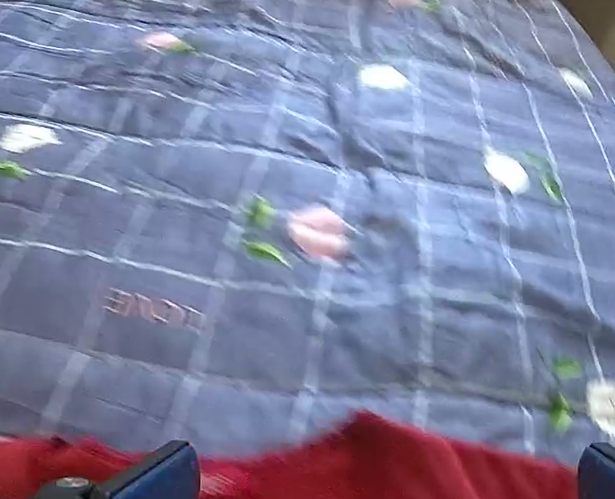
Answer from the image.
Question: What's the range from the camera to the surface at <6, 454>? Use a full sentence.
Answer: In this image, the depth of the surface at <6, 454> is roughly 255 millimeters.

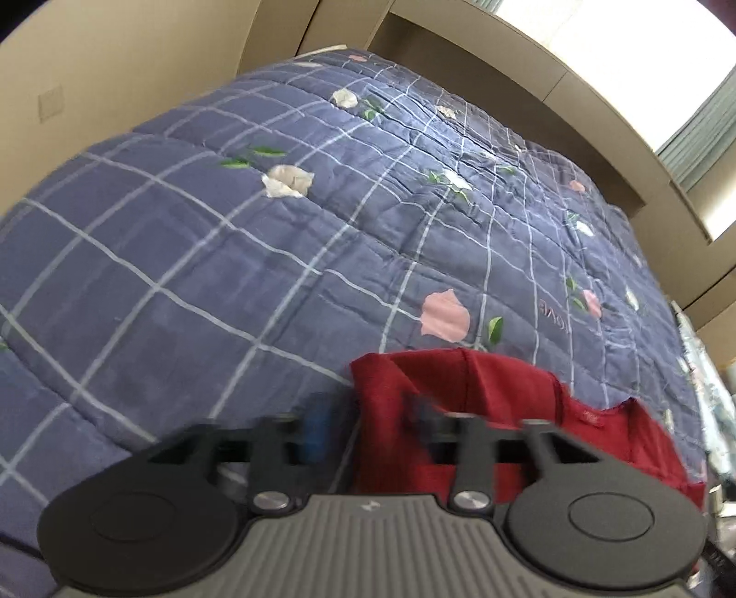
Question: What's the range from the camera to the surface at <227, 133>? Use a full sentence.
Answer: In this image, the depth of the surface at <227, 133> is roughly 264 millimeters.

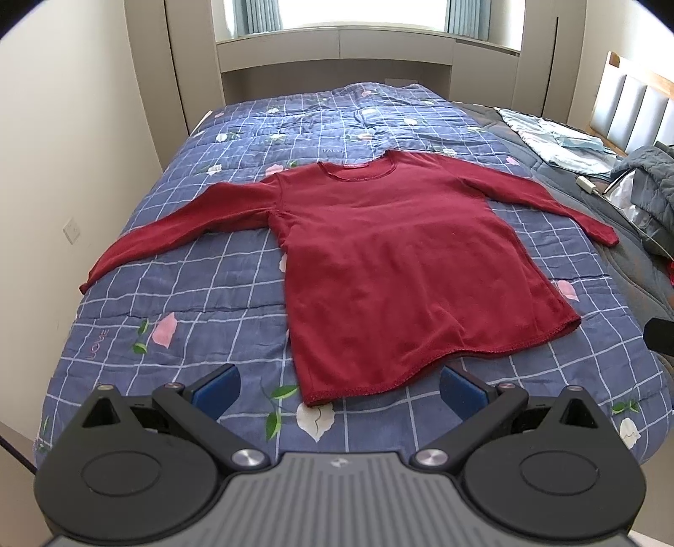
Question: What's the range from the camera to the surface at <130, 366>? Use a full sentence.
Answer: In this image, the depth of the surface at <130, 366> is roughly 344 millimeters.

